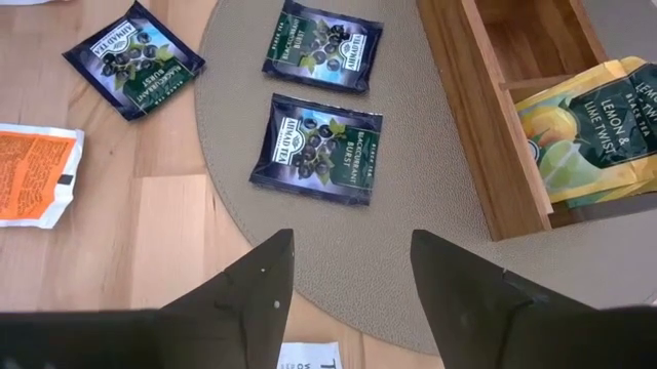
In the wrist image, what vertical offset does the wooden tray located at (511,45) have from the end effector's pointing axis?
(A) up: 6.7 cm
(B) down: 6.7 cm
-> (A) up: 6.7 cm
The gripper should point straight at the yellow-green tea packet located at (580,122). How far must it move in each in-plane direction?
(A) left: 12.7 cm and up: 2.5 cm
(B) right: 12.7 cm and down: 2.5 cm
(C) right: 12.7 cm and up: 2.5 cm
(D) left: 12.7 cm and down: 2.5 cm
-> (C) right: 12.7 cm and up: 2.5 cm
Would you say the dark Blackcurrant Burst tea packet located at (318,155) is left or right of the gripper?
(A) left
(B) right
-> (A) left
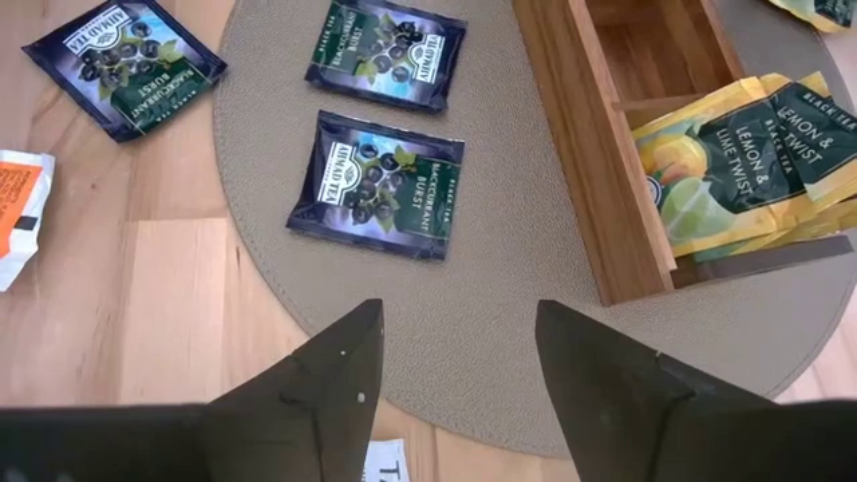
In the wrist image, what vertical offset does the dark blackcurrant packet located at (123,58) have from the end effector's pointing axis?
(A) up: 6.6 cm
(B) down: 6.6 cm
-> (A) up: 6.6 cm
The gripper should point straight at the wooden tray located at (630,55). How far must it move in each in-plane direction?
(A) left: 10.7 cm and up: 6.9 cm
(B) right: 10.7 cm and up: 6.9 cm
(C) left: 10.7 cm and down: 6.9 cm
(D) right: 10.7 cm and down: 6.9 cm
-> (B) right: 10.7 cm and up: 6.9 cm
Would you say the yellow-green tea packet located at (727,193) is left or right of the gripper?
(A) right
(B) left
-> (A) right
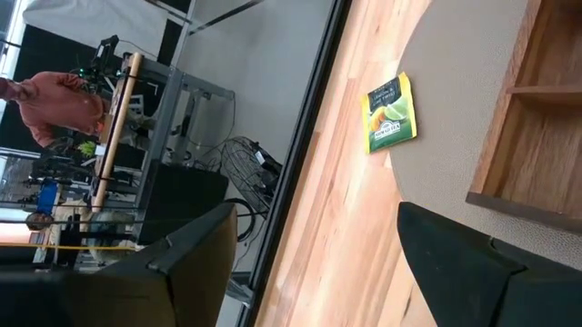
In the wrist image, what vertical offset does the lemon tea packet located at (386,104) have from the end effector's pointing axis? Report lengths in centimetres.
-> Up: 0.9 cm
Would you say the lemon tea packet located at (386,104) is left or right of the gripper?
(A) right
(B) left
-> (A) right
